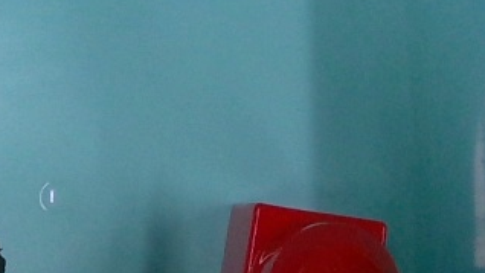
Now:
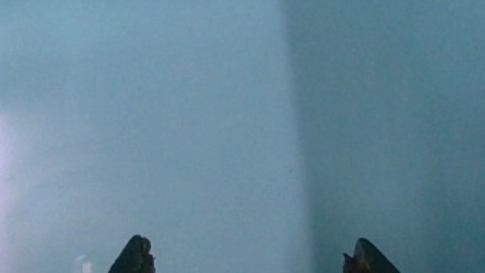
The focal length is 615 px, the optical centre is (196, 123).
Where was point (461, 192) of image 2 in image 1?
[476, 159]
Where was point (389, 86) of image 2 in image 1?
[414, 30]
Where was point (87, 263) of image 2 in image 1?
[50, 191]
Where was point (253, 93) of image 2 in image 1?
[261, 19]
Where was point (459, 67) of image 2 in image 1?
out of view
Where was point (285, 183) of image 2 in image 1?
[287, 127]
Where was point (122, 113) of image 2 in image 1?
[104, 22]
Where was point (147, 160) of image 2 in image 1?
[128, 82]
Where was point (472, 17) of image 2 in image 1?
out of view
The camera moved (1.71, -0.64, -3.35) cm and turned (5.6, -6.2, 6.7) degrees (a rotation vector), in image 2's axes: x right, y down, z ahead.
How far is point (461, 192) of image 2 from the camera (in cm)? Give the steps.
In image 1: (476, 159)
Lens distortion: small
Without the rotation = (476, 159) rotated by (-5.6, 6.2, -6.7) degrees = (570, 184)
Parallax in x = 570 − 461 = 109 px
Pixels from centre = 570 − 196 = 374 px
Depth = (focal length × move right − pixels from centre × move ahead) / parallax = (615 × 1.71 − 374 × (-3.35)) / 109 = (1051.65 − (-1252.9)) / 109 = 2304.55 / 109 = 21.1 cm
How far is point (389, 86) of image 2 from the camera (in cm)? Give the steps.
In image 1: (414, 30)
Lens distortion: small
Without the rotation = (414, 30) rotated by (-5.6, 6.2, -6.7) degrees = (479, 58)
Parallax in x = 479 − 389 = 90 px
Pixels from centre = 479 − 196 = 283 px
Depth = (focal length × move right − pixels from centre × move ahead) / parallax = (615 × 1.71 − 283 × (-3.35)) / 90 = (1051.65 − (-948.05)) / 90 = 1999.7 / 90 = 22.2 cm
